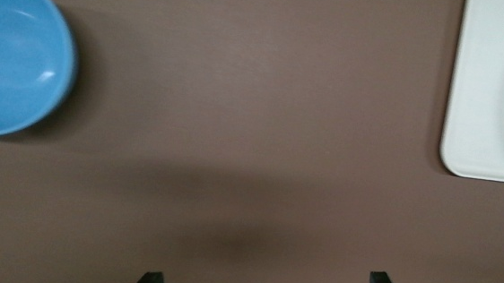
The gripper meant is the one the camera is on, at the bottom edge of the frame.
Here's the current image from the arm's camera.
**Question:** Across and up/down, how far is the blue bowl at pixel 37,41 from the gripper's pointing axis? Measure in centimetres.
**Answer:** left by 21.4 centimetres; up by 14.4 centimetres

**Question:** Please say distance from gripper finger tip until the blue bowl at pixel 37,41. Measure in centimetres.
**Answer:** 30.0 centimetres

